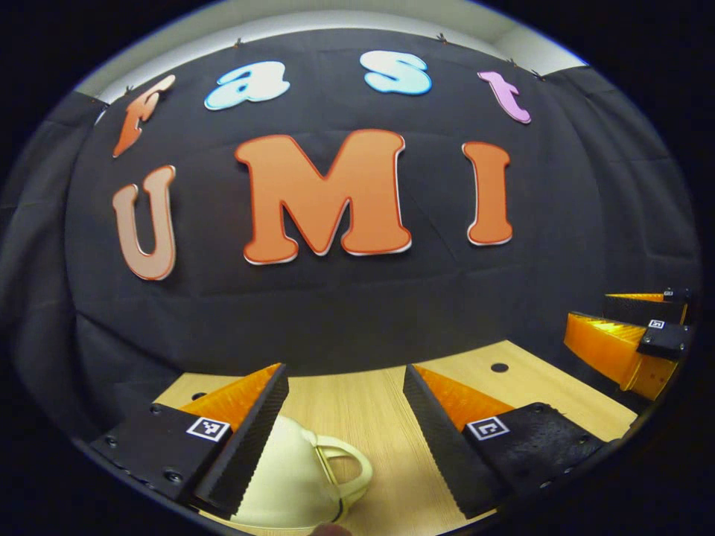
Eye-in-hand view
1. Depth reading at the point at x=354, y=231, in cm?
47 cm
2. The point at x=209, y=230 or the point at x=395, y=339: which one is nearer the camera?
The point at x=209, y=230
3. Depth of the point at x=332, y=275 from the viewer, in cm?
50 cm
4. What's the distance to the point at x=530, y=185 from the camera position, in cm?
52 cm
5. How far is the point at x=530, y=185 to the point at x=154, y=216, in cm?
100 cm
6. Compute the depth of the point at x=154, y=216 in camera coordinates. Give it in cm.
40 cm
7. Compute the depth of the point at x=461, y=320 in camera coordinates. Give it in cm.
58 cm
